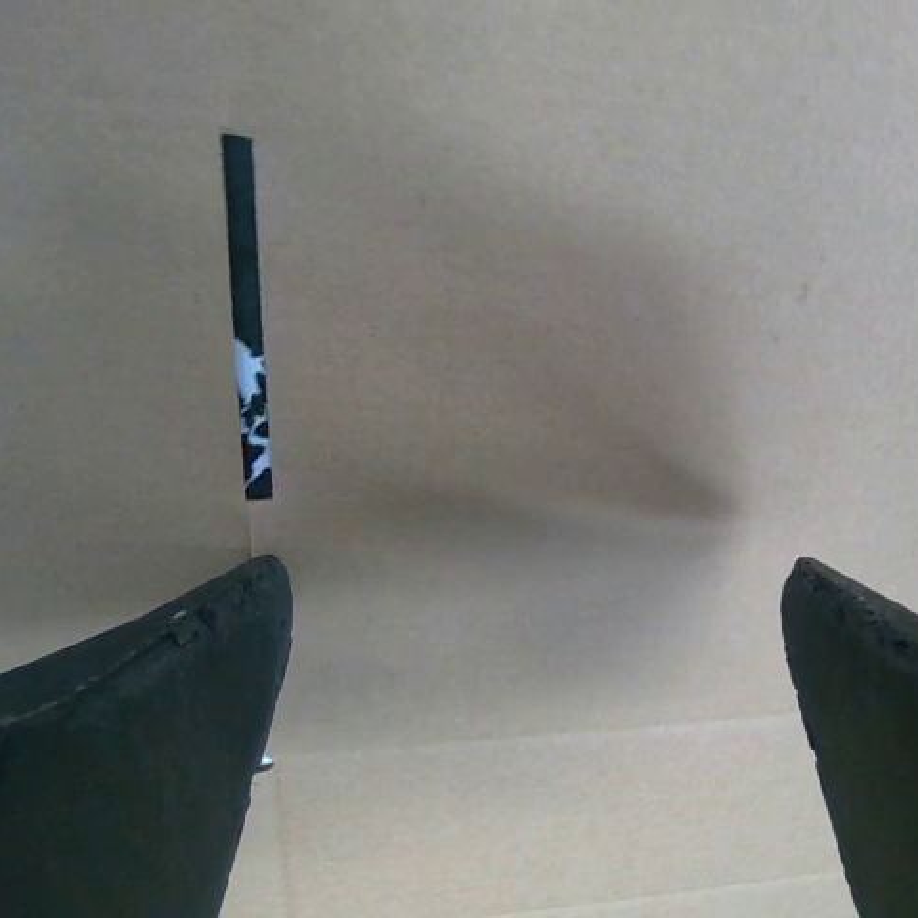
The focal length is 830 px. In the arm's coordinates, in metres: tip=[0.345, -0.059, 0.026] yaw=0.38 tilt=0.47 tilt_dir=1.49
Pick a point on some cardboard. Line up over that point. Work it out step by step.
Cardboard: at (869, 285)
Where the gripper would land: (522, 536)
Gap right in the image: about 0.064 m
Gap up in the image: about 0.045 m
Image right, in the arm's axes = (cos(yaw), sin(yaw)) = (cos(0.38), sin(0.38)) = (0.929, 0.371)
Image up, in the arm's axes = (-sin(yaw), cos(yaw)) = (-0.371, 0.929)
Move = gap right * image right + gap up * image up = 0.064 * (0.929, 0.371) + 0.045 * (-0.371, 0.929) = (0.043, 0.066) m
Target = tip + move = (0.345, -0.059) + (0.043, 0.066) = (0.388, 0.007) m
Distance to move = sqrt(0.043^2 + 0.066^2) = 0.079 m
Lined up to begin with (within 0.02 m)? 0.079 >= 0.02, so no
